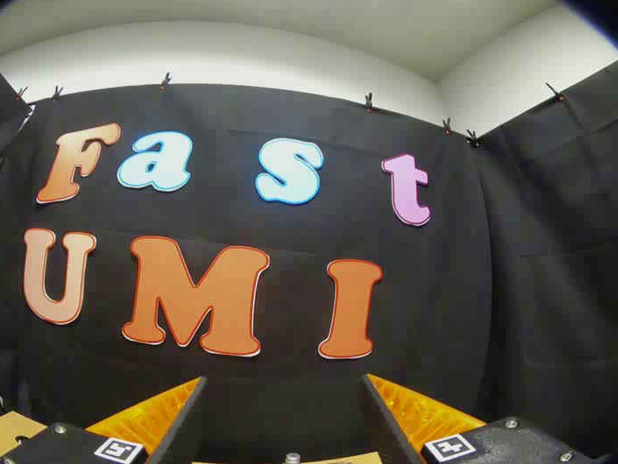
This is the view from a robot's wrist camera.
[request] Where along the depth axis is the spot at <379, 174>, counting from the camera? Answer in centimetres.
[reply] The estimated depth of the spot at <379, 174> from the camera is 93.1 cm.
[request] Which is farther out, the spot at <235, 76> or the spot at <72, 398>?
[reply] Between the spot at <235, 76> and the spot at <72, 398>, the greater distance from the camera belongs to the spot at <235, 76>.
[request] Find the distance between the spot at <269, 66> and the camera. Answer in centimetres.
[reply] From the look of it, the spot at <269, 66> is 137.6 cm from the camera.
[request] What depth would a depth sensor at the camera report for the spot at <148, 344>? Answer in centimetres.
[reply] From the lens, the spot at <148, 344> is about 59.8 cm away.
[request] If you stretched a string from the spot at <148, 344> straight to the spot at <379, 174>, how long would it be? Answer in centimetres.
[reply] The 3D distance between the spot at <148, 344> and the spot at <379, 174> comes to 89.8 cm.
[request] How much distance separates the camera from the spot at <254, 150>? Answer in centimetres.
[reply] The spot at <254, 150> lies at roughly 85.4 cm from the camera.
